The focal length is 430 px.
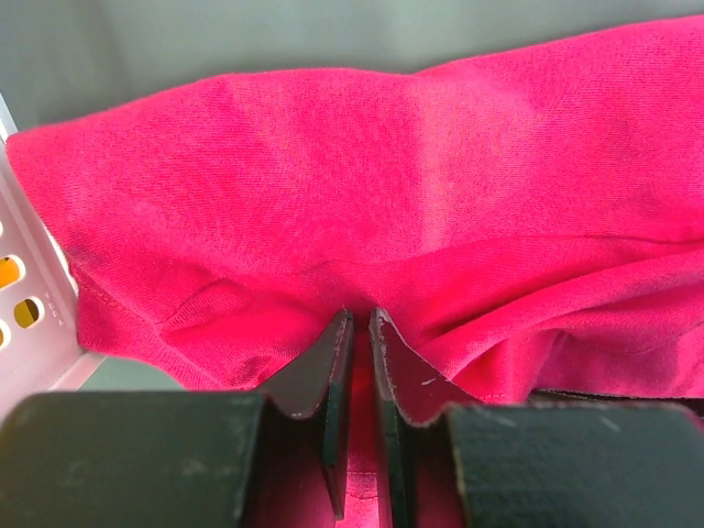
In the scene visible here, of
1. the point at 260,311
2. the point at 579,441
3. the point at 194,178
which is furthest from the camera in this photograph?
the point at 260,311

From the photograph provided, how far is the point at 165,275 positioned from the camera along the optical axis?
4.78 inches

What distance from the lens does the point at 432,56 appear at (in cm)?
12.9

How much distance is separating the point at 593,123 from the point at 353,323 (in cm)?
9.7

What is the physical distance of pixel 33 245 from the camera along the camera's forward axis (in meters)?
0.122

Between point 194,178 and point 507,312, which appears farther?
point 507,312

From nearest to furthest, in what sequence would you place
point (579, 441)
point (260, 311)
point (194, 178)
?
point (579, 441) → point (194, 178) → point (260, 311)

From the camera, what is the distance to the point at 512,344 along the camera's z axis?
14.5 cm

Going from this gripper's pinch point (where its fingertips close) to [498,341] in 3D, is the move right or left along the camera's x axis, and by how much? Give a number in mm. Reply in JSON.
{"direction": "right", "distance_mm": 45}

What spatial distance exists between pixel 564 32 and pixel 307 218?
0.320 feet

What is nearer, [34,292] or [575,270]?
[34,292]

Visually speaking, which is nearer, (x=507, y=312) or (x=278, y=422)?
(x=278, y=422)

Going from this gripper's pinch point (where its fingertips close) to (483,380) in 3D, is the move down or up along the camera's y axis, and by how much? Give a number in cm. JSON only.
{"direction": "down", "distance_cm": 2.0}

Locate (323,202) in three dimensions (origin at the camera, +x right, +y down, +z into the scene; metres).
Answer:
(-0.010, -0.018, 0.128)

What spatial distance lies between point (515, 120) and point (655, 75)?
4.5 cm

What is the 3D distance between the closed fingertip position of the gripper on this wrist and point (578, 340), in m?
0.082

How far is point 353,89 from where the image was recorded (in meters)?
0.117

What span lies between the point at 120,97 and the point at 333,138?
0.064 meters

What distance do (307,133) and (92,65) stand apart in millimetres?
64

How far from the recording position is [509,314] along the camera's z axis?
0.139m

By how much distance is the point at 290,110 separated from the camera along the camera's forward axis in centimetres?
11.8

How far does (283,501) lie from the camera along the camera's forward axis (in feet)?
0.163

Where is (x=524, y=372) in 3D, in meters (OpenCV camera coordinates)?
(0.059, 0.038, 0.153)

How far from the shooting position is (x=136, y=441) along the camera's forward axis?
0.106 ft

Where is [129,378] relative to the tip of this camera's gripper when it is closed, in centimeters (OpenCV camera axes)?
(-8.2, 2.2, 0.3)

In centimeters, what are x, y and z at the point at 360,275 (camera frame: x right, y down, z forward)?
(0.1, 0.4, 14.1)

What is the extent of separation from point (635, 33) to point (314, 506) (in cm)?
14.7
